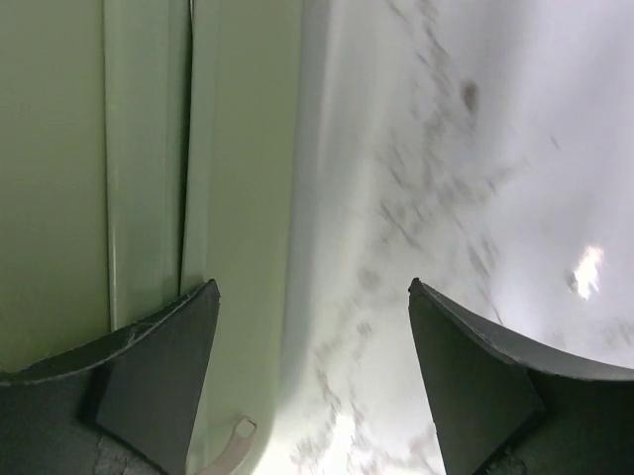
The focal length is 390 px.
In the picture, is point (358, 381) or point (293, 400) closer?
point (358, 381)

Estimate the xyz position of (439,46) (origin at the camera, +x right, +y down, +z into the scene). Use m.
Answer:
(0.059, -0.092, 0.183)

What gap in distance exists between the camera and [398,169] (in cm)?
20.2

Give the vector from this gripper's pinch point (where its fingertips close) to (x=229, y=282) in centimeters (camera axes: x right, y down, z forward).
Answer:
(-3.4, -0.2, 1.2)

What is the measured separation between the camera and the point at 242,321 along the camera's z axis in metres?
0.170

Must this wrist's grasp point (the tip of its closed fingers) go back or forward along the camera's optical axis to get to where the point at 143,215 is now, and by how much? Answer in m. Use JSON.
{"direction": "back", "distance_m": 0.027}

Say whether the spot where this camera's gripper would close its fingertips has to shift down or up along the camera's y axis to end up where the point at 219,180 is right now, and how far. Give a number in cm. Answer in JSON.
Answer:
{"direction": "up", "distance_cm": 4.3}

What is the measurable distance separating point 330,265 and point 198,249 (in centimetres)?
10.3

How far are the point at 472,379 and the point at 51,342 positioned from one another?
0.115 metres

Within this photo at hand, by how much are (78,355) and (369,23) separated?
19.5 cm

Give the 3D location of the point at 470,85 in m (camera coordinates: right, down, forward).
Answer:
(0.072, -0.071, 0.179)

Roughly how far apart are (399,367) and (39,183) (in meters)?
0.191

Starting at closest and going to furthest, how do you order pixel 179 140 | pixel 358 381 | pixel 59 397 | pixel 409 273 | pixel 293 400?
pixel 59 397, pixel 179 140, pixel 409 273, pixel 358 381, pixel 293 400

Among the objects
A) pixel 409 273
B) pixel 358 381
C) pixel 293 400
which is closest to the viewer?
pixel 409 273

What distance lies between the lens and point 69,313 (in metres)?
0.114

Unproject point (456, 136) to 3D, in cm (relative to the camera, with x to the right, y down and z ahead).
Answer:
(6.8, -4.9, 18.6)

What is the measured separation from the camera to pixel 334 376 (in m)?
0.244

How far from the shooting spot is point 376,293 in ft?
0.721

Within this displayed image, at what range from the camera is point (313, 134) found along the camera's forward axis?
224mm

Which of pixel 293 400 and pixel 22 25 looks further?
pixel 293 400

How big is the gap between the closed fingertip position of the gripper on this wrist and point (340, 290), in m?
0.085

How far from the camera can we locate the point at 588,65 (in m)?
0.156

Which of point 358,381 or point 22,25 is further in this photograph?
point 358,381

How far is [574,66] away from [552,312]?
0.350 ft

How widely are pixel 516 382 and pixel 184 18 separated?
13.4cm

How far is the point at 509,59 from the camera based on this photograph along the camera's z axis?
0.556 feet

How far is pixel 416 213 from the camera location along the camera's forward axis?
0.201 metres
